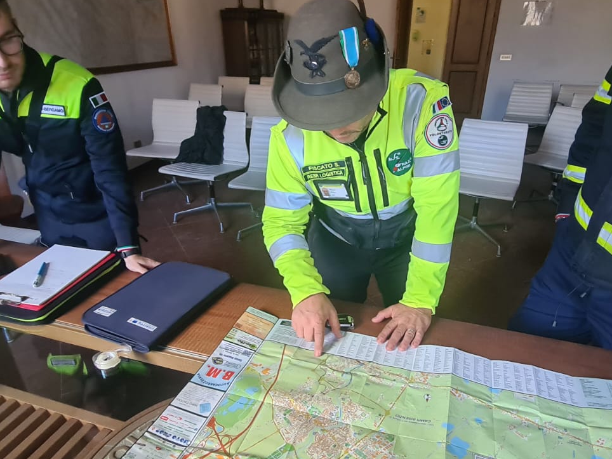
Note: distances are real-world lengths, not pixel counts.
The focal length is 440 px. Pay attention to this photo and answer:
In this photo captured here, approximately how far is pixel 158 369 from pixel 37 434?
0.91 feet

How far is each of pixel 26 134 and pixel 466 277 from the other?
8.04ft

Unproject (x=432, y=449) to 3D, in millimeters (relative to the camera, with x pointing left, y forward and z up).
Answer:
(-193, 666, -337)

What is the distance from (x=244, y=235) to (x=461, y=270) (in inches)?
63.0

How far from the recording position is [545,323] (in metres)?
1.18

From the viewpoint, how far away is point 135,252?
53.4 inches

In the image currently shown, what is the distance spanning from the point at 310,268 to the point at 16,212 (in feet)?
9.84

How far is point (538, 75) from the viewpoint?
19.2 feet

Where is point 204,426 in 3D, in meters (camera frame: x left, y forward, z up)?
(0.17, 0.73, -0.33)

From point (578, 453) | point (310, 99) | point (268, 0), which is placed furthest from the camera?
point (268, 0)

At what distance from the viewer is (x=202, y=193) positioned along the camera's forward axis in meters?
4.30

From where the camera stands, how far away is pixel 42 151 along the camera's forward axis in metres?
1.45

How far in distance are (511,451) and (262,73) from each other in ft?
20.9

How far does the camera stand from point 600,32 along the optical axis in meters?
5.41

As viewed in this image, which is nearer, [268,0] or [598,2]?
[598,2]

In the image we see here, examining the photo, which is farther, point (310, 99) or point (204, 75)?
point (204, 75)

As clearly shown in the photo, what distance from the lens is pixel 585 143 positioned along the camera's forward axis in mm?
1197

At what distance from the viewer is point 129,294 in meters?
1.06

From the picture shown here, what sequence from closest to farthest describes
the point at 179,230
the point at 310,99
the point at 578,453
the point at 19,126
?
the point at 578,453
the point at 310,99
the point at 19,126
the point at 179,230

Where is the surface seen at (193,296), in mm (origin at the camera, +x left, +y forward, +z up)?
(269, 1059, -161)

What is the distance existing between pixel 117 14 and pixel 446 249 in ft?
14.3

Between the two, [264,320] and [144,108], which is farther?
[144,108]

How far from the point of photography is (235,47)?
19.5 feet
